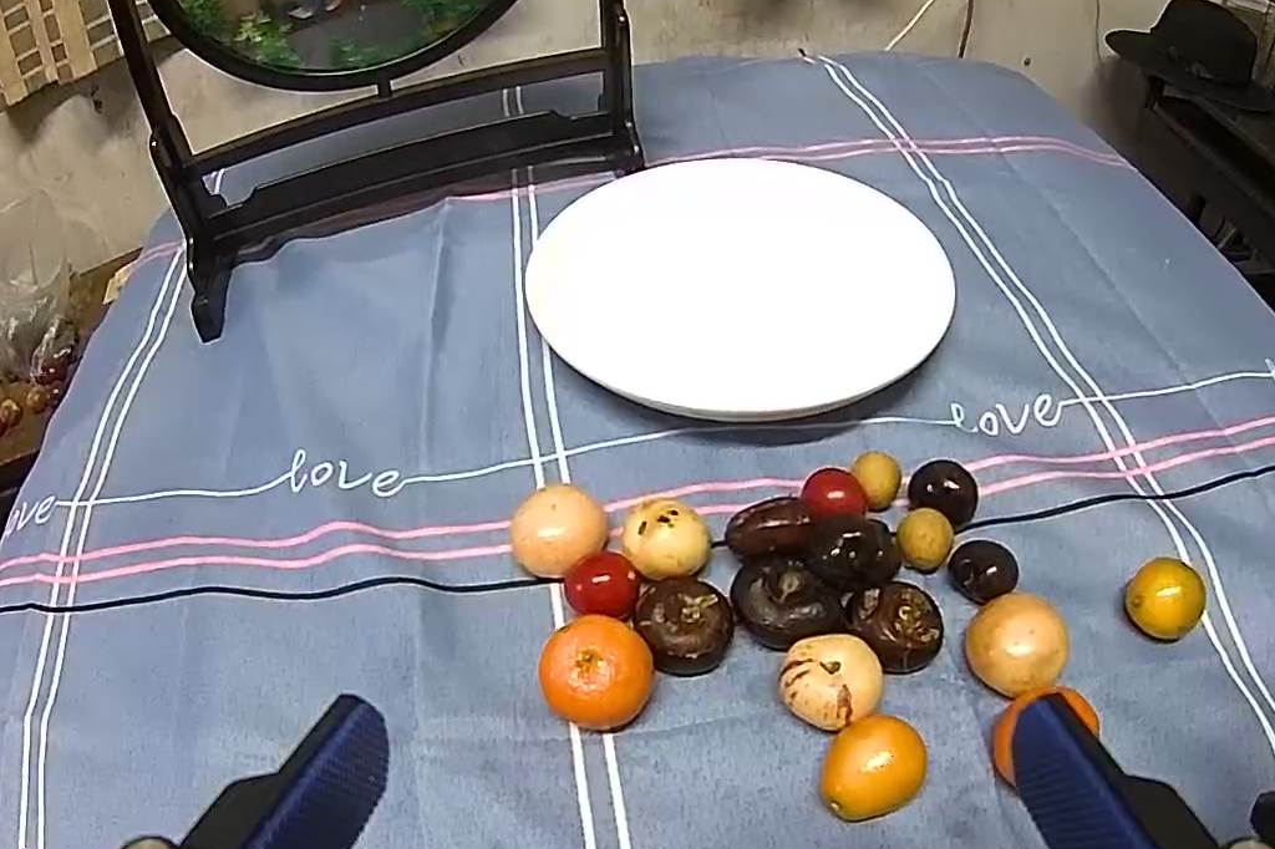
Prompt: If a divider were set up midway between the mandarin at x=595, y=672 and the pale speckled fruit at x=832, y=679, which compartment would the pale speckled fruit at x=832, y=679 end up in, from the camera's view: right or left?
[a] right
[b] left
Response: [a] right

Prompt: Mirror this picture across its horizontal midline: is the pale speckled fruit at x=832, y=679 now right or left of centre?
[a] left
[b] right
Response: [b] right

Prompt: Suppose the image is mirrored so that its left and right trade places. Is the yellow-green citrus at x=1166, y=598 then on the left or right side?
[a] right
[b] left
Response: [b] left

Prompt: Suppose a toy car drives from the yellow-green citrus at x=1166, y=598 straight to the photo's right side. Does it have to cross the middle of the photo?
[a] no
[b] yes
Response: [a] no

